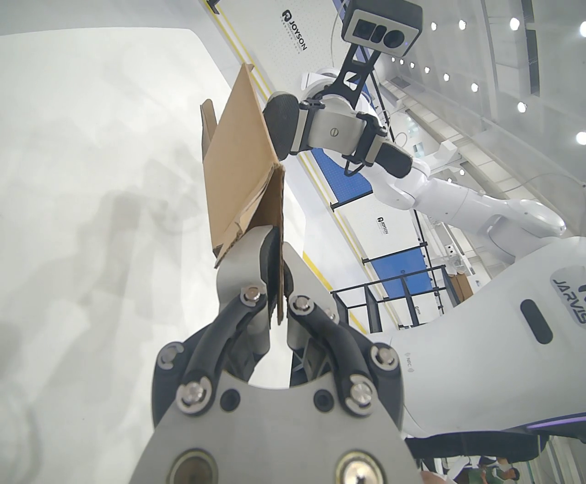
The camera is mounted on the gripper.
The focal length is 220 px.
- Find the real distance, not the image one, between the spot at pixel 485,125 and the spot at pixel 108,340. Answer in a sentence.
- I'd say 6.427 m.
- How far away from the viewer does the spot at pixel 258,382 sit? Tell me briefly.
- Depth: 0.340 m.
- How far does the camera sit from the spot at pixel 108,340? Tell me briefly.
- Roughly 0.192 m.
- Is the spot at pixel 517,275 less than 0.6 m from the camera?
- yes
